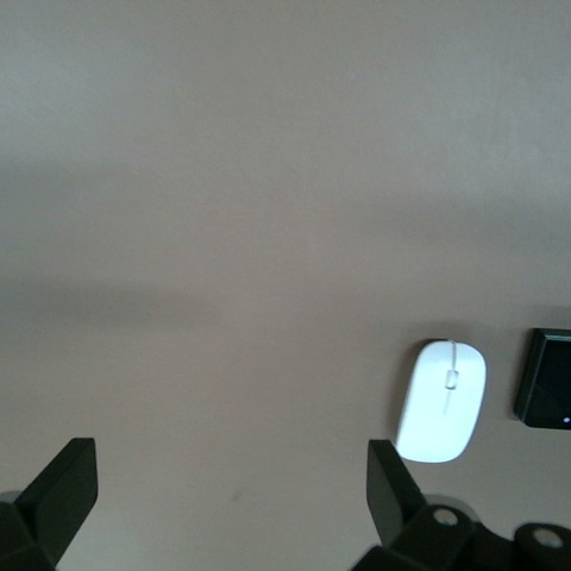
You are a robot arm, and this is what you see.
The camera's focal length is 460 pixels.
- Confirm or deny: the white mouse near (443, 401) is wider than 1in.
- yes
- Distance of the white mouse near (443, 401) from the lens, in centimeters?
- approximately 36.4cm
